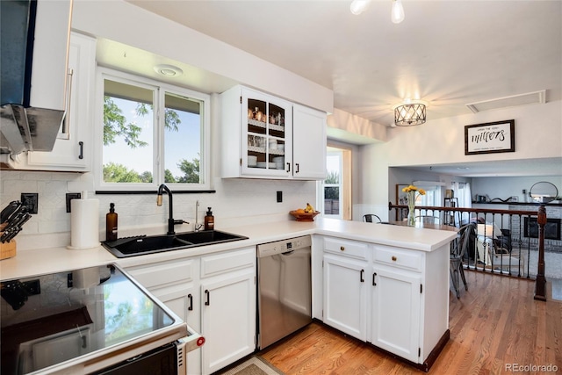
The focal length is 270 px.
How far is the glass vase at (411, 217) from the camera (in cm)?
341.8
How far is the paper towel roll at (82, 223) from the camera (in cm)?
162.9
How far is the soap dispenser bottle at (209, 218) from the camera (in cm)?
230.3
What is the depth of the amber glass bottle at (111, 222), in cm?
180.6
